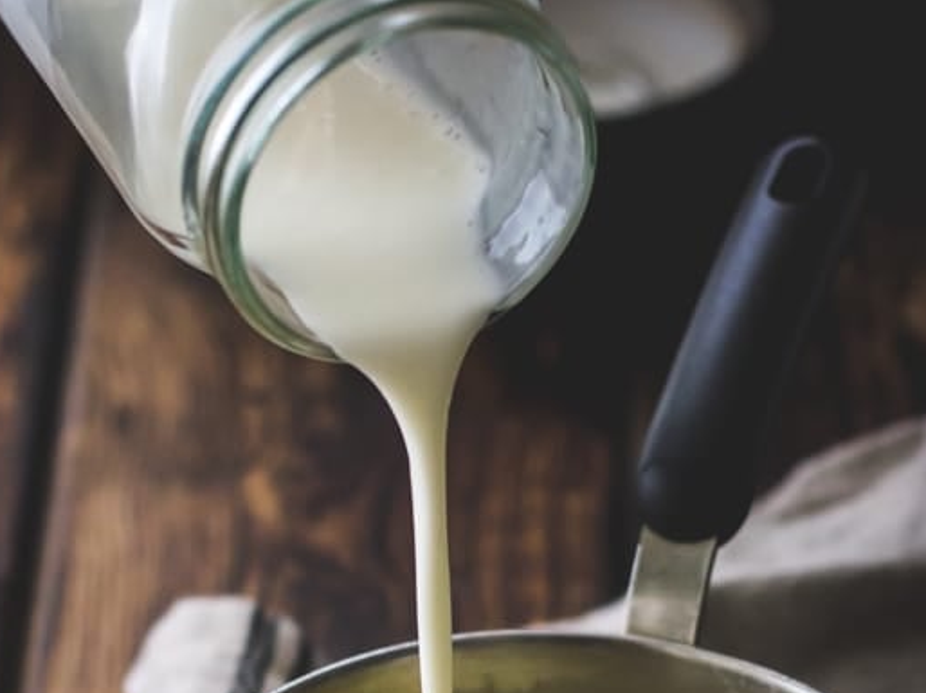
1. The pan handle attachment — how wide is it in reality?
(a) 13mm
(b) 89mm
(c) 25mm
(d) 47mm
c
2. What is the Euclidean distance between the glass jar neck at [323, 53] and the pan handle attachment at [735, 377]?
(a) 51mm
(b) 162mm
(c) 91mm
b
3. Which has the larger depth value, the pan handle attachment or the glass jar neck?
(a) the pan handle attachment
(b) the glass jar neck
a
